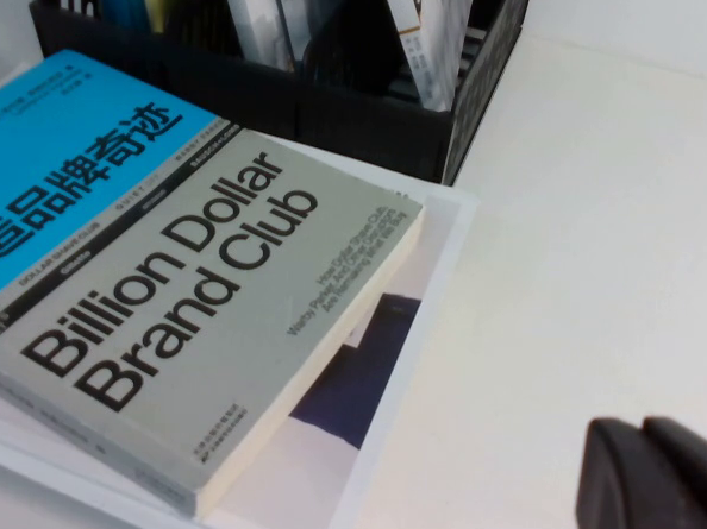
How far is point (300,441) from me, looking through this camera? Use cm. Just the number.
29.4
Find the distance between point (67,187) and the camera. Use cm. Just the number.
35.1
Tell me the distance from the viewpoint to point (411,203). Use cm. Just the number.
35.3
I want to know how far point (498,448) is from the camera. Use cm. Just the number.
35.0
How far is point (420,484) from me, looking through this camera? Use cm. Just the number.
33.6
